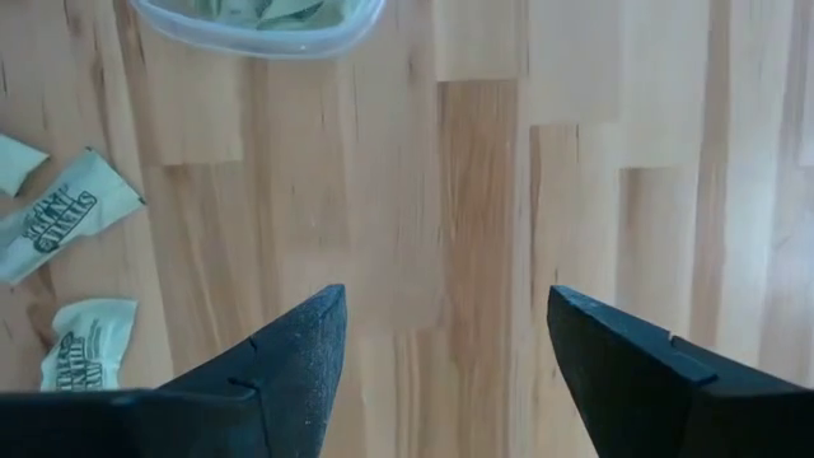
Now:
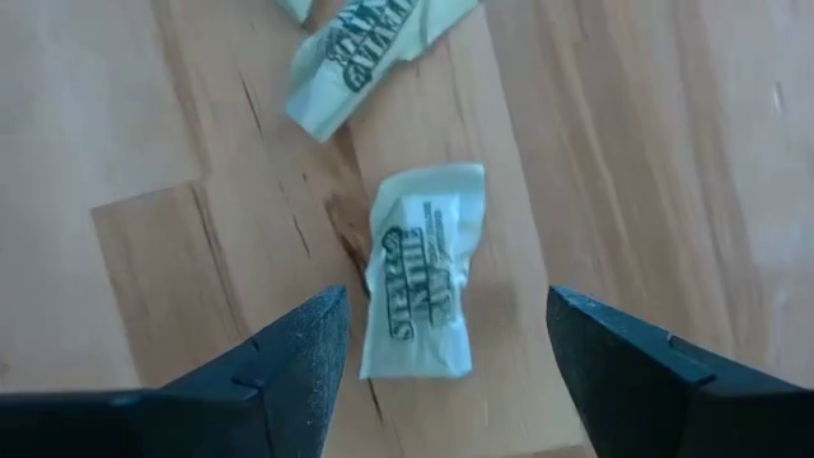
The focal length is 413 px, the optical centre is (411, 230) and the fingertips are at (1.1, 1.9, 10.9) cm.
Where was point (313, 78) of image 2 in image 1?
[11, 244]
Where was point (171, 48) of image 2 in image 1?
out of view
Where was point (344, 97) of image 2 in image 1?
[36, 256]
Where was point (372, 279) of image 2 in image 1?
[46, 365]
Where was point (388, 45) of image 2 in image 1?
[71, 228]
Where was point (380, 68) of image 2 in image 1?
[67, 239]
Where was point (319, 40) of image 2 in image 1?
[18, 219]
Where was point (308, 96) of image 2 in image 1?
[5, 256]
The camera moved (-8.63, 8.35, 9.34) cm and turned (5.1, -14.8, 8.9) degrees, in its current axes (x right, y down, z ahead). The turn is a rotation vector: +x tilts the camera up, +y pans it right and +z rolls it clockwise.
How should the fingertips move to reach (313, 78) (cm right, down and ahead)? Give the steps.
Same point in image 1: (11, 244)
Lens distortion: small
With the camera's turn undone = (11, 244) rotated by (-5.1, 14.8, -8.9) degrees = (184, 320)
Shift in y = 320 - 78 = 242 px
Pixels from centre = 320 - 230 = 90 px
Depth = (focal length * move down - pixels from centre * move ahead) / shift = (413 * 8.35 - 90 * 9.34) / 242 = (3448.55 - 840.6) / 242 = 2607.95 / 242 = 10.8 cm
Right of the camera = (x - centre x) * depth / focal length = (313 - 411) * 10.8 / 413 = -2.6 cm
Down from the camera = (y - centre y) * depth / focal length = (78 - 230) * 10.8 / 413 = -4.0 cm
From the fingertips = (right, down, depth) - fingertips = (-2.6, -4.0, 10.8) - (1.1, 1.9, 10.9) = (-3.7, -5.9, -0.1) cm
Between the fingers? no
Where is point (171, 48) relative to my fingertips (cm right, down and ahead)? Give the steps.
Same point in image 1: out of view, so can't triangulate
Estimated depth: about 12.3 cm
Right of the camera: about -7.3 cm
Down from the camera: about -5.5 cm
From the fingertips = (right, down, depth) - fingertips = (-7.3, -5.5, 12.3) - (1.1, 1.9, 10.9) = (-8.4, -7.4, 1.4) cm
Between the fingers? no
